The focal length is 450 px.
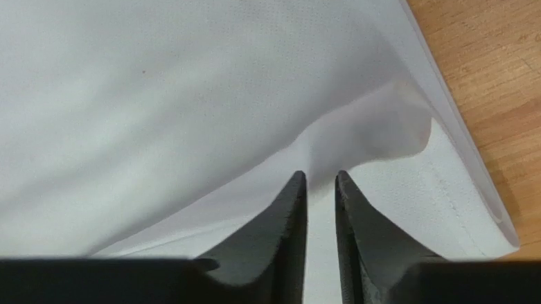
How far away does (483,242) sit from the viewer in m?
0.20

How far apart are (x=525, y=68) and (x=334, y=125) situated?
8.0 cm

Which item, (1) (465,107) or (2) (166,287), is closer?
(2) (166,287)

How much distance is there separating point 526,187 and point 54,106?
0.22 meters

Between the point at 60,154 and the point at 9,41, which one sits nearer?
the point at 9,41

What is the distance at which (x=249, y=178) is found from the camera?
21.7 cm

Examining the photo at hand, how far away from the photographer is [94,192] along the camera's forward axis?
246mm

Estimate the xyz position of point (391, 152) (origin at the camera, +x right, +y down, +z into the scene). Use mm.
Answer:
(53, 0, 190)

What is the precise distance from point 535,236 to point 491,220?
0.074 ft

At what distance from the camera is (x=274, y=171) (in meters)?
0.21

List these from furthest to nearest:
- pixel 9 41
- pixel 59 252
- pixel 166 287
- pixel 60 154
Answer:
pixel 59 252, pixel 60 154, pixel 9 41, pixel 166 287

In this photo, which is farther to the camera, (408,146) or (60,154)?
(60,154)

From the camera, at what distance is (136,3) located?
19.1 centimetres

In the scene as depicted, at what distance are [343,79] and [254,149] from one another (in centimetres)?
5.4

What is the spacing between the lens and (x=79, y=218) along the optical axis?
257 mm

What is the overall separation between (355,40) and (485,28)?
50 millimetres

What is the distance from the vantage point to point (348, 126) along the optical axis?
19.0 centimetres

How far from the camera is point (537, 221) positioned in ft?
0.62

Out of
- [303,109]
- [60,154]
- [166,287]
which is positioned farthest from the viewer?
[60,154]

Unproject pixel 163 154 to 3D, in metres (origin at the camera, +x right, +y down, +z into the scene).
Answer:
(-0.051, 0.001, 0.223)

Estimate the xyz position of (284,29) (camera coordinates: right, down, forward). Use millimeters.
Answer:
(6, -50, 180)

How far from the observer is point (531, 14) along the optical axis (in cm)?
15.2

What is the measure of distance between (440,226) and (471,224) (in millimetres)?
14
